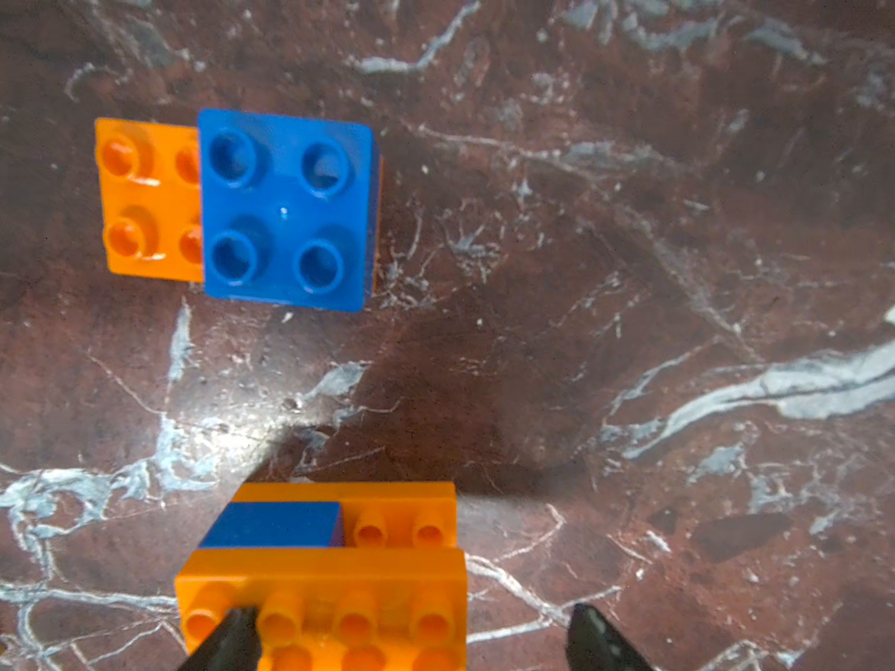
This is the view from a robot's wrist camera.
Centering the claw on the blue brick at 289,172 means moving it 2.3 centimetres left and 8.4 centimetres up.
